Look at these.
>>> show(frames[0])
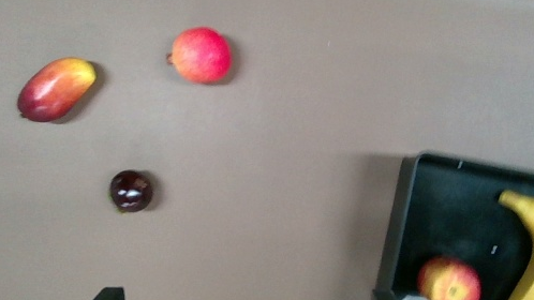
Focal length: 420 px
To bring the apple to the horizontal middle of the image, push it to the left.
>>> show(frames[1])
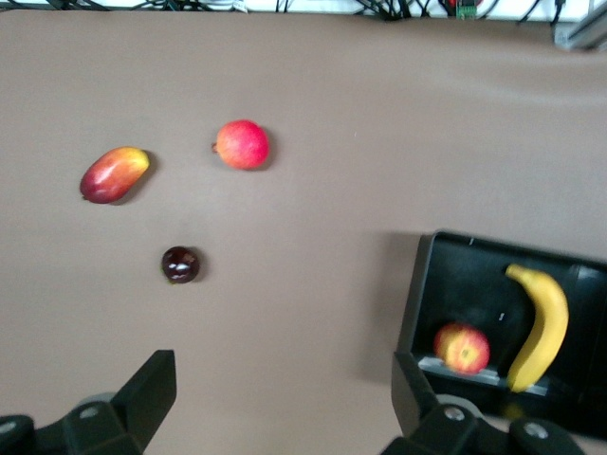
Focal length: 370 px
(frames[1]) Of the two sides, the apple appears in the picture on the right.
